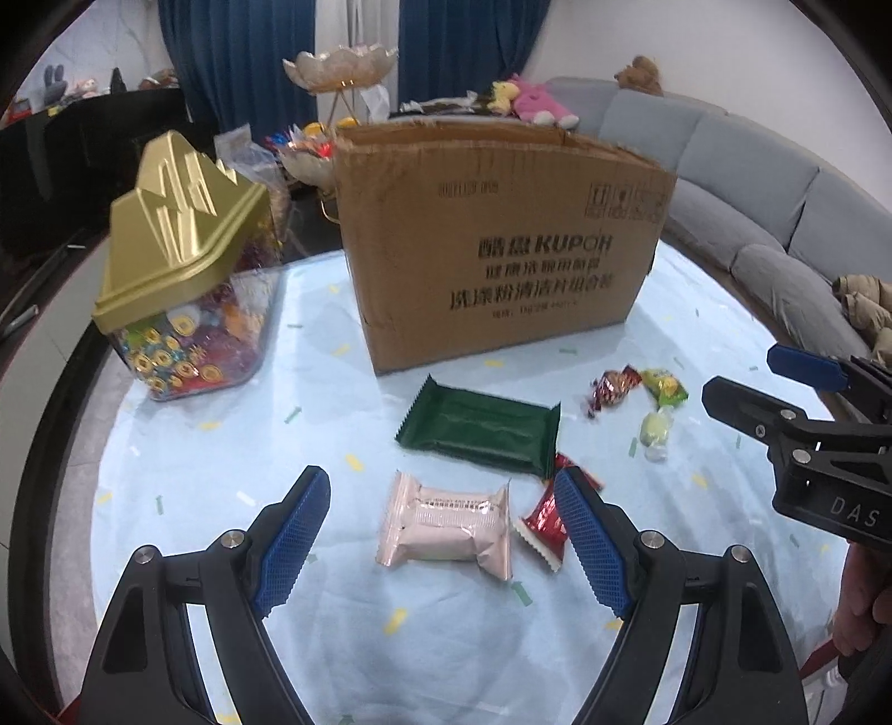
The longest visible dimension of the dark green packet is 0.090 metres.
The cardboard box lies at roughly 0.179 metres from the camera.
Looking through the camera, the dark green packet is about 0.197 metres away.
